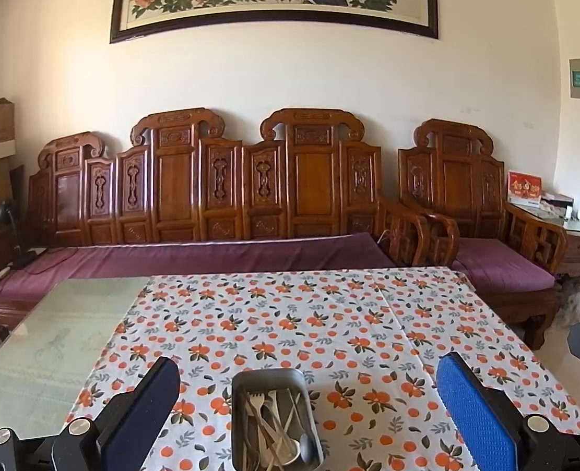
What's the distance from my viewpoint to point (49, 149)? 4.9 feet
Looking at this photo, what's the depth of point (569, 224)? 4.3 feet
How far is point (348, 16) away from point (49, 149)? 6.1 feet
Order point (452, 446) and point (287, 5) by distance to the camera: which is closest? Point (452, 446)
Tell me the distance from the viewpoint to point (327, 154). 5.2 feet
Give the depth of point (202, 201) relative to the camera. 5.2 feet
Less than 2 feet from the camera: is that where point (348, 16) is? No
